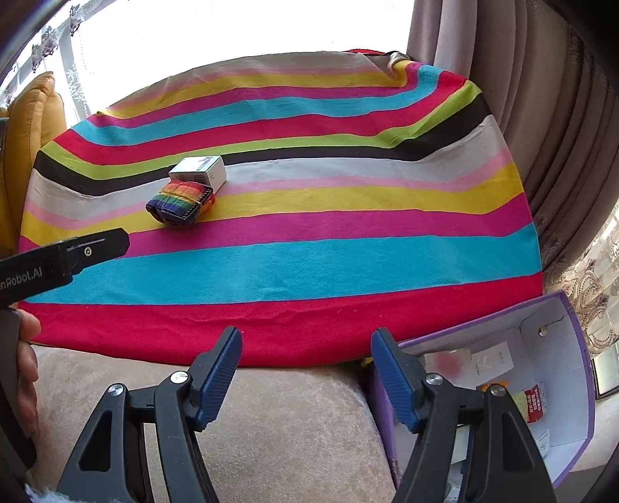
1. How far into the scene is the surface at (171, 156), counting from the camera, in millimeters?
Around 370 millimeters.
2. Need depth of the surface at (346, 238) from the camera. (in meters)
Roughly 0.235 meters.
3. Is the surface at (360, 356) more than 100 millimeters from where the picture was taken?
Yes.
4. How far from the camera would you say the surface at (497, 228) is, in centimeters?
Estimated at 24.2 centimeters.
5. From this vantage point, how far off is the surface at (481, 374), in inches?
The surface at (481, 374) sits about 8.1 inches away.
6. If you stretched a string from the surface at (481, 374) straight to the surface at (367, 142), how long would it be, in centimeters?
I'd say 39.5 centimeters.
